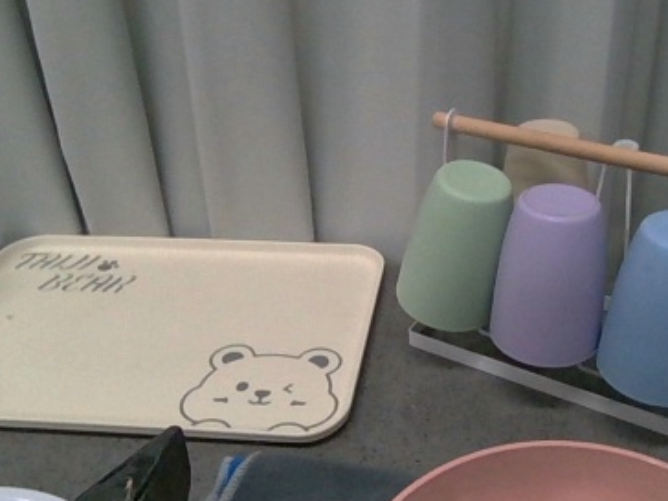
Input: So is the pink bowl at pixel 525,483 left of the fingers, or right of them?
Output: right
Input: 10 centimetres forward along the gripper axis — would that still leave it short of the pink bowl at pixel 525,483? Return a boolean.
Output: true
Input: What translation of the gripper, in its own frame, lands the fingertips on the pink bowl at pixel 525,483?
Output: 4.8 centimetres right, 20.1 centimetres down, 19.1 centimetres forward
